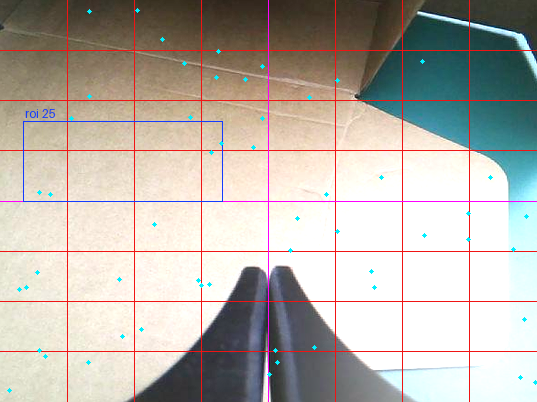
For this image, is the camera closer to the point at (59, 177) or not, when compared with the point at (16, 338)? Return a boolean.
False

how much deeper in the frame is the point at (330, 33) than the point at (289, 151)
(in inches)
Roughly 2 inches.

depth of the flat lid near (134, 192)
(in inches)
Roughly 11 inches.

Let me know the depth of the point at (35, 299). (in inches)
Roughly 9 inches.

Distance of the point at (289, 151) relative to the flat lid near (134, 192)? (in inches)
Roughly 4 inches.

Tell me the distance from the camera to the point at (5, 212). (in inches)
Roughly 10 inches.

